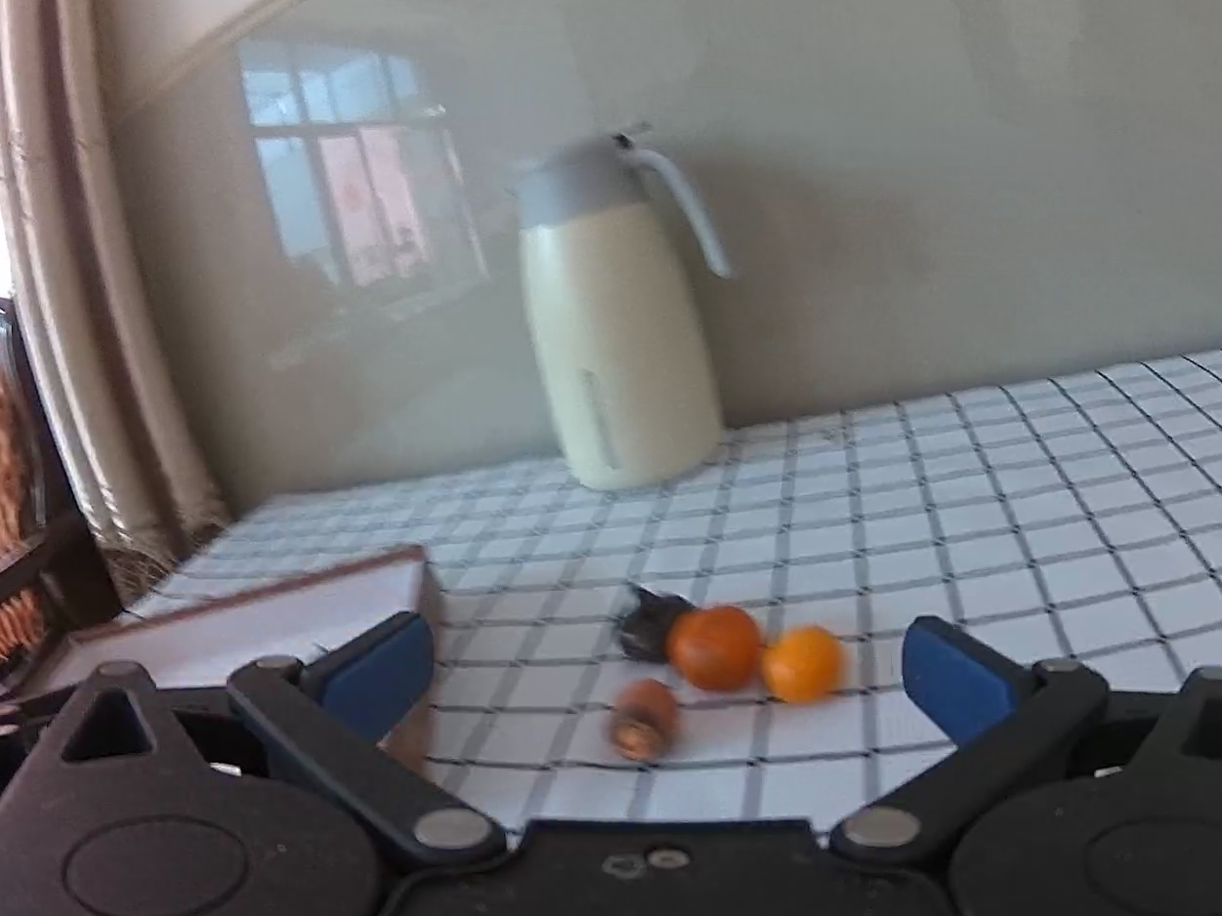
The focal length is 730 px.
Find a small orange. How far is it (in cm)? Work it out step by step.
Position in the image: (804, 664)
Opposite edges: (766, 683), (841, 645)
Span in pixels = sqrt((841 - 766)^2 + (683 - 645)^2) = 84 px
True span: about 3.7 cm
Distance from the camera = focal length * true span / span in pixels = 730 * 3.7 / 84 = 32.2 cm
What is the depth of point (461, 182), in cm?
63.1
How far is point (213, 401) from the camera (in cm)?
78.0
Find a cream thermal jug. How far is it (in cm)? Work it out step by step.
Position in the image: (609, 303)
Opposite edges: (590, 141), (673, 474)
Span in pixels = sqrt((673 - 590)^2 + (474 - 141)^2) = 343 px
True span: about 26.1 cm
Distance from the camera = focal length * true span / span in pixels = 730 * 26.1 / 343 = 55.5 cm
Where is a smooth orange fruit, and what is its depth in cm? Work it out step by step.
Position in the image: (717, 642)
Opposite edges: (667, 648), (761, 648)
Span in pixels = 761 - 667 = 94 px
True span: about 4.4 cm
Distance from the camera = focal length * true span / span in pixels = 730 * 4.4 / 94 = 34.2 cm
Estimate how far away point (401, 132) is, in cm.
62.4
